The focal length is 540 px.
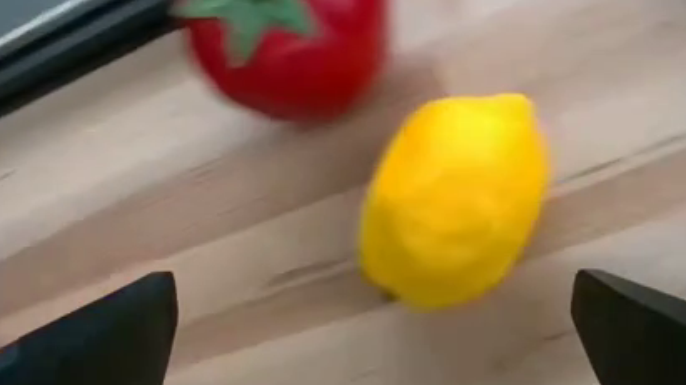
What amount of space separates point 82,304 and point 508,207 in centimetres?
18.4

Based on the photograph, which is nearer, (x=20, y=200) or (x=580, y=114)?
(x=580, y=114)

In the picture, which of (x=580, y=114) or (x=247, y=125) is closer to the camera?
(x=580, y=114)

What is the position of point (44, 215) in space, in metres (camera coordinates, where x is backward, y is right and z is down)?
(-0.246, -0.138, 0.011)

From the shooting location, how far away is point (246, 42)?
16.0 cm

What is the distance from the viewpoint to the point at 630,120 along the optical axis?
0.180 metres

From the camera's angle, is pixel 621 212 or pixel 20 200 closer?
pixel 621 212

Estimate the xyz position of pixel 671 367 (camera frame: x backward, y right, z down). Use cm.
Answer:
(-8.1, 4.9, 2.6)

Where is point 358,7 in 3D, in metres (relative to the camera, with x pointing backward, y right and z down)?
(-0.159, 0.004, -0.054)

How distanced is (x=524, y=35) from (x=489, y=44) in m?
0.012

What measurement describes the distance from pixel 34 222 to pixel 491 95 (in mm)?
209

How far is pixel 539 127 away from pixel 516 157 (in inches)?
1.80

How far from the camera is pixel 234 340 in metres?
0.207

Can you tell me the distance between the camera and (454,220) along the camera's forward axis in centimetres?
14.6

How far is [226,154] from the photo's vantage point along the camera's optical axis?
224 millimetres

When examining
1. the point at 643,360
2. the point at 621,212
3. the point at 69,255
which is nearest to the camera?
the point at 643,360

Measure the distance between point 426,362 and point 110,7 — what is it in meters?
0.203

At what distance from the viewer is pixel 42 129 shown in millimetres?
256

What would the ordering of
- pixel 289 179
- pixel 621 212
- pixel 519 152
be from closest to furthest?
pixel 519 152 → pixel 621 212 → pixel 289 179

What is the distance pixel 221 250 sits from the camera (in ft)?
0.709

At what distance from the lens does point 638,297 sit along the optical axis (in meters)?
0.090

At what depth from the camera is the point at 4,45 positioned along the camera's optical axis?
25.9 cm

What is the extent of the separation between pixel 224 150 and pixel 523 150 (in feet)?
0.404
